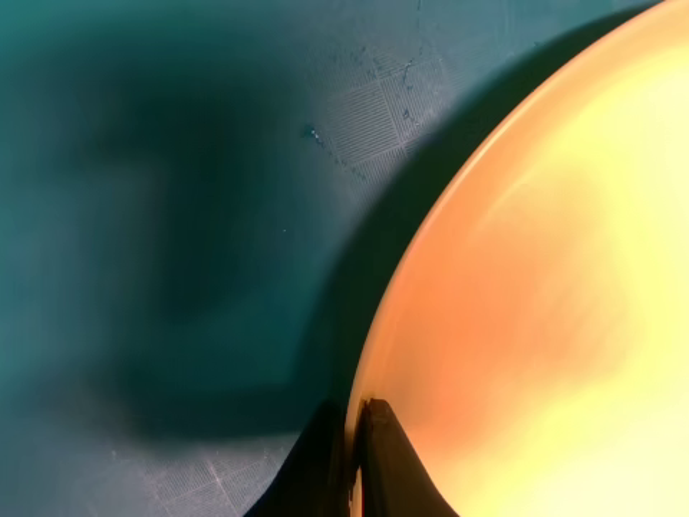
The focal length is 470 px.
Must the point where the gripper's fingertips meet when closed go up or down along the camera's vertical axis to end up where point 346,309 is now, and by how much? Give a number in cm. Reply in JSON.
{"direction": "up", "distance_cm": 2.4}

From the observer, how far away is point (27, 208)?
82mm

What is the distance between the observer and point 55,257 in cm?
8.5

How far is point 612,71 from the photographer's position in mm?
86

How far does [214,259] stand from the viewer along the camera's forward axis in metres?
0.089

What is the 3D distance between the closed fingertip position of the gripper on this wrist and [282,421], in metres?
0.014

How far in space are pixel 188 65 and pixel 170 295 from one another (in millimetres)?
42

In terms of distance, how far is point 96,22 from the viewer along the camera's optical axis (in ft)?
0.258

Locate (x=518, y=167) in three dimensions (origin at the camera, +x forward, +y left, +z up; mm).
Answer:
(88, -33, 17)

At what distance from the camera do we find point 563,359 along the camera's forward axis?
10.0 cm

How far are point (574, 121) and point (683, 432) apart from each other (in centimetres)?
8.2

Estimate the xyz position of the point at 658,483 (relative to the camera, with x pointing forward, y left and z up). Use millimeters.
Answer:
(112, -78, -56)

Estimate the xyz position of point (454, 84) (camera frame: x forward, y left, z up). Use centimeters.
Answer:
(8.9, -2.1, 3.3)

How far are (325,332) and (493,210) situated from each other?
4.1 centimetres

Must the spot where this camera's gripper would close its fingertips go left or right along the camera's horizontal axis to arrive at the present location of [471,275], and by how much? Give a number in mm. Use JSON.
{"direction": "right", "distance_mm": 24}

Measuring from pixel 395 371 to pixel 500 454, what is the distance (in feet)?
0.111

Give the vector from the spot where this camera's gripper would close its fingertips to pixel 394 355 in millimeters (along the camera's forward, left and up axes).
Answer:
(-3, -9, 15)

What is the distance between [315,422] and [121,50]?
0.238ft

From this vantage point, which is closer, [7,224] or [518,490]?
[7,224]

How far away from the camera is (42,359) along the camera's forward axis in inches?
3.44

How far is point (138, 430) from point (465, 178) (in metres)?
0.080

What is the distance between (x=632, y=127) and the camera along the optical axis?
3.58 inches

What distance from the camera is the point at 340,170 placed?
8.9 cm

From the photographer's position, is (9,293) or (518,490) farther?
(518,490)
